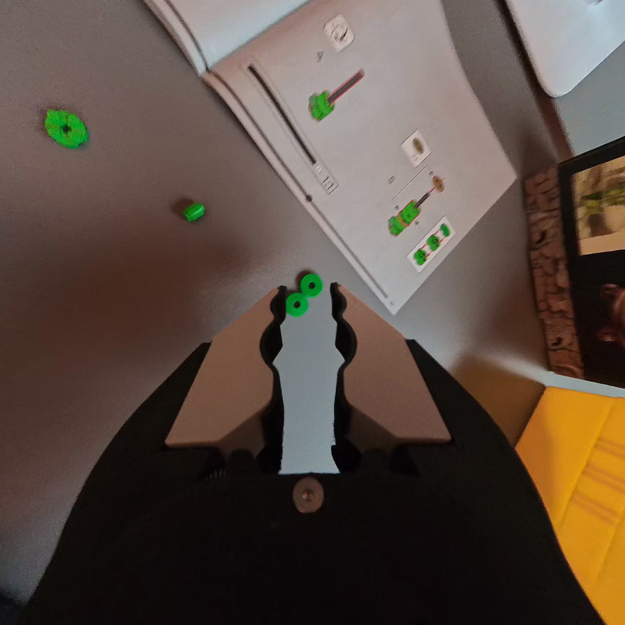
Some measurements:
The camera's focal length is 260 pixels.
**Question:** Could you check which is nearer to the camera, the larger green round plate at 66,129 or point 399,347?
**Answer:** Point 399,347, it seems.

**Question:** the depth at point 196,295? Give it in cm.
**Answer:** Depth: 15.7 centimeters.

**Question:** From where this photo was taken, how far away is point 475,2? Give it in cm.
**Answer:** The camera is 20.9 centimeters from point 475,2.

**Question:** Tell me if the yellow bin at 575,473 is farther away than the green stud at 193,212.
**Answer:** yes

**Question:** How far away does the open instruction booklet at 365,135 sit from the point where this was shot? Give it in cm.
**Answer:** It's 18.5 centimeters away.

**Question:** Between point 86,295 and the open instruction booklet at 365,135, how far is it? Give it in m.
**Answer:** It comes to 0.201 meters.

